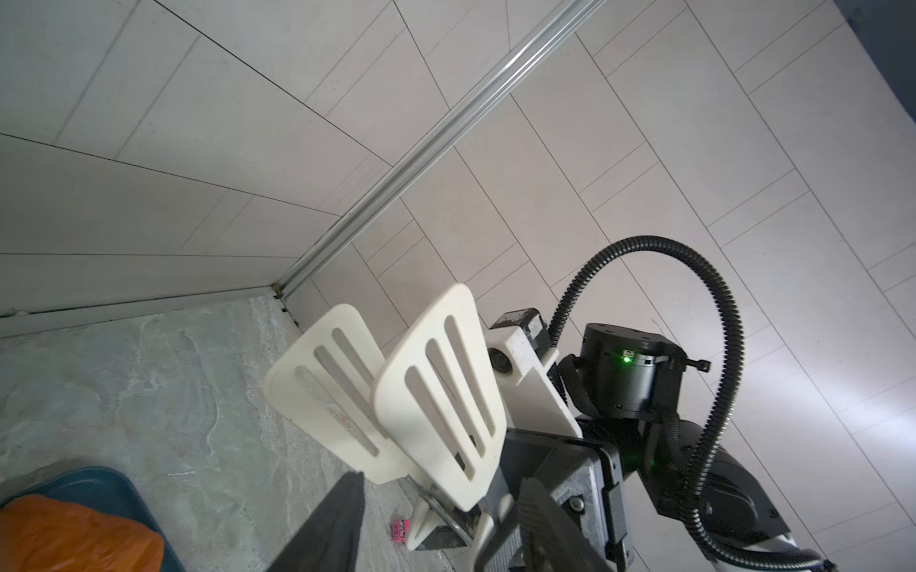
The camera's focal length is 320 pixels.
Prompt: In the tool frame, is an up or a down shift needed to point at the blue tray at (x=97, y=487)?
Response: Down

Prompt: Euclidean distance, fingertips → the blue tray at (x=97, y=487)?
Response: Approximately 0.390m

